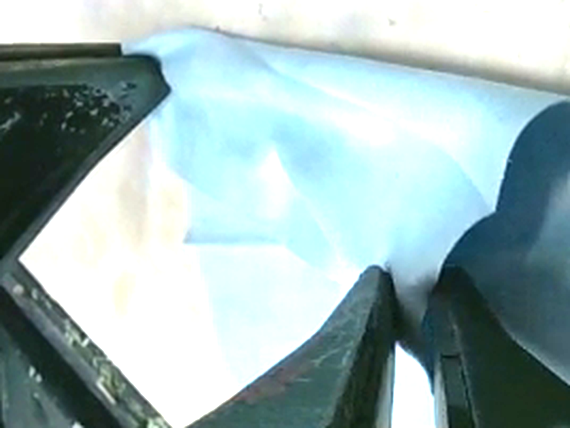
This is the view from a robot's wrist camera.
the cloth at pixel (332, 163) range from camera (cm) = 17.2
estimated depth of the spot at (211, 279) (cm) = 22.3
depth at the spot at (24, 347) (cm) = 37.3
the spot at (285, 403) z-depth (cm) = 8.8
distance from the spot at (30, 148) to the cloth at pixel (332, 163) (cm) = 8.2
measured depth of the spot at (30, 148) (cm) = 21.4
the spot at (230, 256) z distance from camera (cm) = 21.2
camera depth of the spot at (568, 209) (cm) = 12.5
